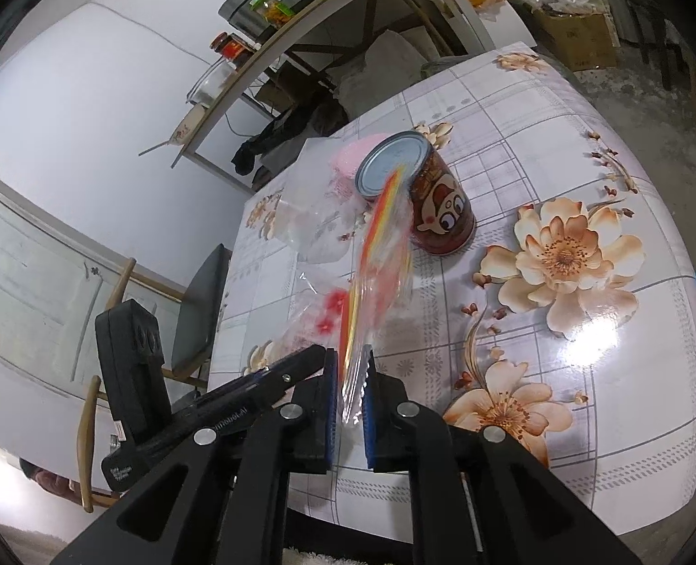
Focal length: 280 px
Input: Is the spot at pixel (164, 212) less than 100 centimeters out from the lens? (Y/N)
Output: N
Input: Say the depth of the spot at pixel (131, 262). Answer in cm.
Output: approximately 85.6 centimeters
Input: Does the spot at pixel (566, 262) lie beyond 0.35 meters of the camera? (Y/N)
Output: N
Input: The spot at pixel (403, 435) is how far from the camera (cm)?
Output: approximately 6.9 centimeters
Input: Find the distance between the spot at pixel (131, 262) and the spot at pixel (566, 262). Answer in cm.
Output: approximately 122.1 centimeters
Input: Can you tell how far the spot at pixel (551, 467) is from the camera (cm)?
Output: approximately 10.7 centimeters
